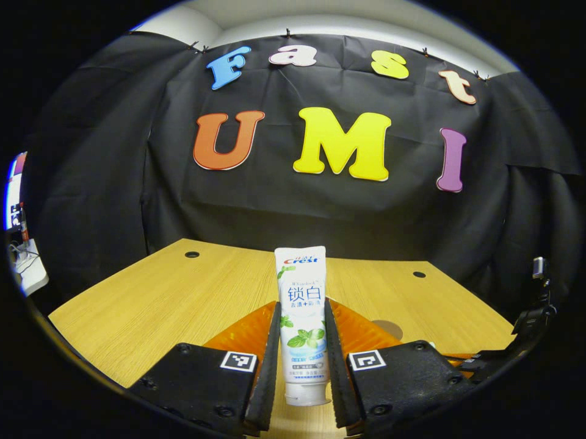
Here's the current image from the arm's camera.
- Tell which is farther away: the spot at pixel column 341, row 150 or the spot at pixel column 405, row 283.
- the spot at pixel column 341, row 150
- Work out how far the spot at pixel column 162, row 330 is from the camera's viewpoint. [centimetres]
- 23.6 centimeters
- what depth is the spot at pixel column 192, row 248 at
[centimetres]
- 63.1 centimeters
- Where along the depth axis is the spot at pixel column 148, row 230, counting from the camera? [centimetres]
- 69.8 centimeters
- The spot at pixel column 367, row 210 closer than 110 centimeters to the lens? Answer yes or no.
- yes
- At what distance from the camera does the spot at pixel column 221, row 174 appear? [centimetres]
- 66.3 centimeters
